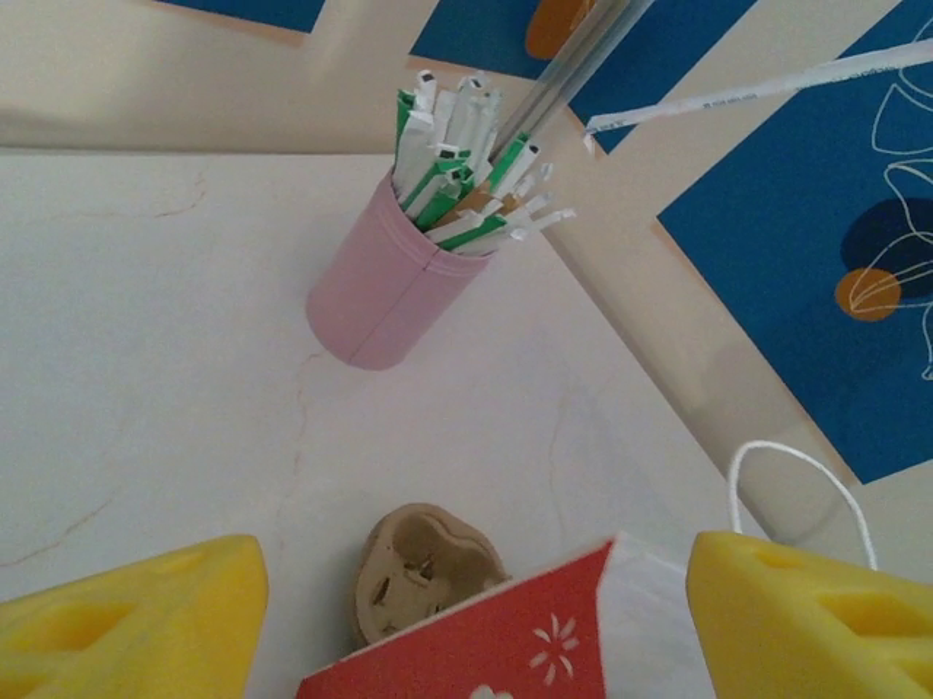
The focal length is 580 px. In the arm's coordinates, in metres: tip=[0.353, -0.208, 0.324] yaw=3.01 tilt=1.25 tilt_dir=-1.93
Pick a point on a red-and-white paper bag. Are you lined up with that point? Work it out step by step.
Red-and-white paper bag: at (481, 657)
Where the gripper would land if lowered vertically: below the picture
Error right in the picture ≈ 0.080 m
Error up in the picture ≈ 0.021 m
Picture right, in the arm's axes = (cos(yaw), sin(yaw)) = (cos(3.01), sin(3.01)) = (-0.991, 0.131)
Picture up, in the arm's axes = (-sin(yaw), cos(yaw)) = (-0.131, -0.991)
Move = error right · picture right + error up · picture up = 0.080 · (-0.991, 0.131) + 0.021 · (-0.131, -0.991) = (-0.082, -0.010) m
Target = tip + move = (0.353, -0.208) + (-0.082, -0.010) = (0.271, -0.218) m
Distance to move = √((-0.082)² + (-0.010)²) = 0.083 m
Lined up (within 0.02 m)? 0.083 ≥ 0.02, so no
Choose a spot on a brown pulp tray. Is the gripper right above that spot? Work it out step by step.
Brown pulp tray: at (424, 559)
Where the gripper would land if lowered vertically: below the picture
Error right in the picture ≈ 0.143 m
Error up in the picture ≈ 0.126 m
Picture right, in the arm's axes = (cos(yaw), sin(yaw)) = (cos(3.01), sin(3.01)) = (-0.991, 0.131)
Picture up, in the arm's axes = (-sin(yaw), cos(yaw)) = (-0.131, -0.991)
Move = error right · picture right + error up · picture up = 0.143 · (-0.991, 0.131) + 0.126 · (-0.131, -0.991) = (-0.158, -0.106) m
Target = tip + move = (0.353, -0.208) + (-0.158, -0.106) = (0.195, -0.314) m
Distance to move = √((-0.158)² + (-0.106)²) = 0.190 m
Lined up (within 0.02 m)? 0.190 ≥ 0.02, so no
